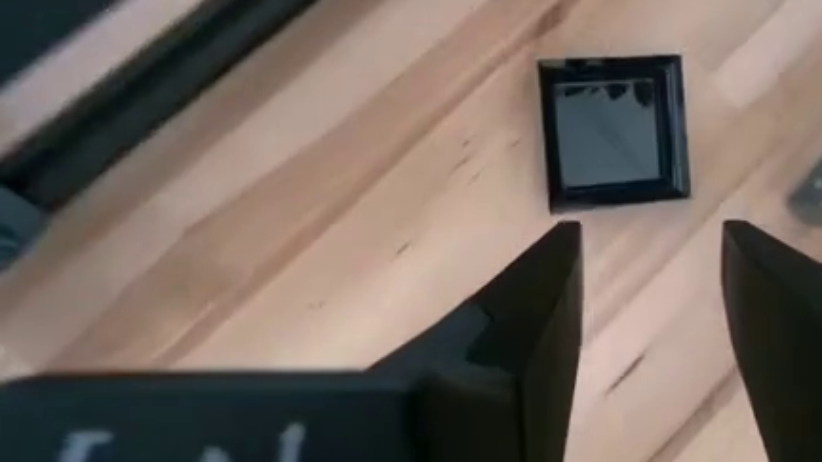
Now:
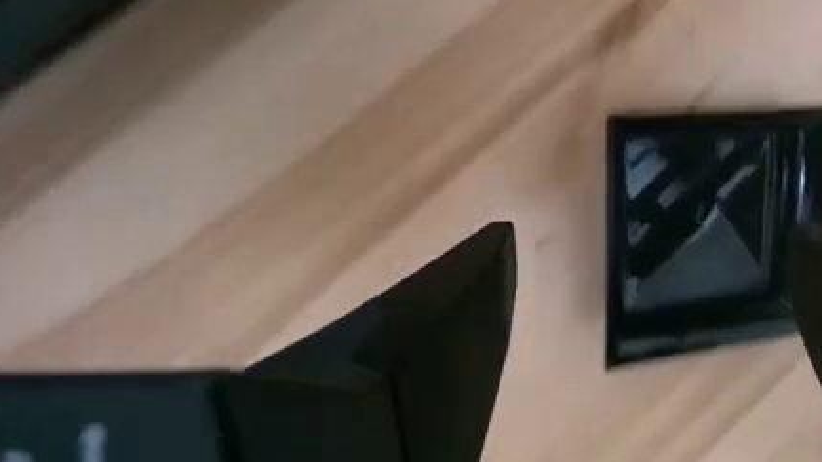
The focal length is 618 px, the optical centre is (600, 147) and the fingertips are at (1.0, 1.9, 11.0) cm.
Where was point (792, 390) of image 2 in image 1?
[693, 252]
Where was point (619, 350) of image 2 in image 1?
[560, 208]
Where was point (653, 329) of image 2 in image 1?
[583, 197]
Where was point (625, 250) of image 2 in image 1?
[559, 146]
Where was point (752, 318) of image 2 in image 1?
[651, 194]
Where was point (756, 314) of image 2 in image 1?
[653, 192]
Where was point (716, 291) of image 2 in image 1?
[623, 176]
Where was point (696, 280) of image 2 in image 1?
[610, 170]
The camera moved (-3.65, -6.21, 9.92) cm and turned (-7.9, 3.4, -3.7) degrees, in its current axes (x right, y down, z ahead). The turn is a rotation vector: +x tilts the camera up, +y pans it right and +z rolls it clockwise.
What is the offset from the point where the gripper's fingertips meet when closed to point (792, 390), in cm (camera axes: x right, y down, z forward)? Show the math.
Match in image 1: (693, 252)
Lens distortion: small
Corrected for the turn = (693, 252) rotated by (7.9, -3.4, 3.7) degrees = (651, 170)
Parallax in y = 170 - 390 = -220 px
Pixels from centre = 170 - 147 = 23 px
Depth = (focal length · move down - pixels from centre · move ahead) / parallax = (618 · (-6.21) - 23 · 9.92) / (-220) = (-3837.78 - 228.16) / (-220) = -4065.94 / (-220) = 18.5 cm
Right of the camera = (x - centre x) · depth / focal length = (792 - 600) · 18.5 / 618 = 5.7 cm
Down from the camera = (y - centre y) · depth / focal length = (390 - 147) · 18.5 / 618 = 7.3 cm
From the fingertips = (right, down, depth) - fingertips = (5.7, 7.3, 18.5) - (1.0, 1.9, 11.0) = (4.7, 5.4, 7.5) cm
Would the fingertips close on that exact spot? no
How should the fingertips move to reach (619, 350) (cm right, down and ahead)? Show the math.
Match in image 1: (560, 208)
Lens distortion: small
Corrected for the turn = (560, 208) rotated by (7.9, -3.4, 3.7) degrees = (522, 119)
Parallax in y = 119 - 350 = -231 px
Pixels from centre = 119 - 147 = -28 px
Depth = (focal length · move down - pixels from centre · move ahead) / parallax = (618 · (-6.21) - (-28) · 9.92) / (-231) = (-3837.78 - (-277.76)) / (-231) = -3560.02 / (-231) = 15.4 cm
Right of the camera = (x - centre x) · depth / focal length = (619 - 600) · 15.4 / 618 = 0.5 cm
Down from the camera = (y - centre y) · depth / focal length = (350 - 147) · 15.4 / 618 = 5.1 cm
From the fingertips = (right, down, depth) - fingertips = (0.5, 5.1, 15.4) - (1.0, 1.9, 11.0) = (-0.5, 3.2, 4.4) cm
Would the fingertips close on that exact spot? no
